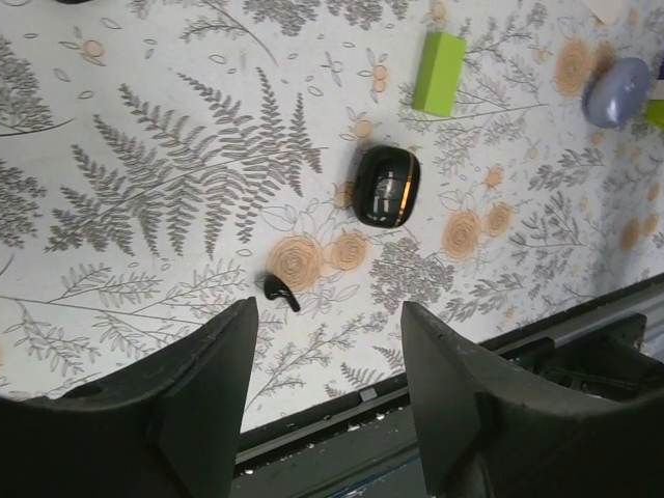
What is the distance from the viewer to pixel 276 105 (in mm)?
258

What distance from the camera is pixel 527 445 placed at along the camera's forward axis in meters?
0.05

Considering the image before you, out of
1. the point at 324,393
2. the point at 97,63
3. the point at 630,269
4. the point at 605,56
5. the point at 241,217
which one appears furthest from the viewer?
the point at 630,269

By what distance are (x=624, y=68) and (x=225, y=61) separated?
13.28 inches

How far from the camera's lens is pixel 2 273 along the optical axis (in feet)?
0.70

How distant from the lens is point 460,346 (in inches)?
4.01

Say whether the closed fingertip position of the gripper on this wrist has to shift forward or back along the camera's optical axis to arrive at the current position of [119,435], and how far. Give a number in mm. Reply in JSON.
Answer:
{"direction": "back", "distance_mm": 94}

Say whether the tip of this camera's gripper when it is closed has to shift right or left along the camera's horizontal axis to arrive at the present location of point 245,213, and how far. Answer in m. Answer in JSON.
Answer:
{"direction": "left", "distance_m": 0.050}

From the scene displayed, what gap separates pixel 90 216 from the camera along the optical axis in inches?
8.89

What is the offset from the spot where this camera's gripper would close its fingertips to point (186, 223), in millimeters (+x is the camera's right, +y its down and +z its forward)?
(-80, -35, 101)

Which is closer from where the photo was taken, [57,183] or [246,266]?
[57,183]

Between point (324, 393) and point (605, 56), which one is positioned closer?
point (324, 393)

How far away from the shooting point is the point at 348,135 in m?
0.29

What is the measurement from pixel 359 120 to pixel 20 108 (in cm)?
18.1

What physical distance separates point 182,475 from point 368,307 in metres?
0.26

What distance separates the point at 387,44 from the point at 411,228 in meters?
0.13

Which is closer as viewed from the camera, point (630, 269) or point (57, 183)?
point (57, 183)

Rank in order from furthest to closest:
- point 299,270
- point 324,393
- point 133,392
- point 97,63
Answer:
point 324,393 > point 299,270 > point 97,63 > point 133,392

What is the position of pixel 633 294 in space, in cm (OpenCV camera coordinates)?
(36.3, 5.4, 53.0)

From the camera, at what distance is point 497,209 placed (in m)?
0.37

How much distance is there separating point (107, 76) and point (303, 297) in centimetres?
17.0

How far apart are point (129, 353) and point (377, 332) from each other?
174 mm

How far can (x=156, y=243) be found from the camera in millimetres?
245

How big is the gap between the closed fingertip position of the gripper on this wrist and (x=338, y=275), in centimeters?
16.1

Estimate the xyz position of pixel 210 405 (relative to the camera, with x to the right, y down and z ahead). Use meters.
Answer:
(-0.026, 0.033, 0.093)

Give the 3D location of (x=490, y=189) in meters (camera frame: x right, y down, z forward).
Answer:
(0.129, -0.048, 0.362)

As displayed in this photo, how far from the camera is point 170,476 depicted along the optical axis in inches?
2.82
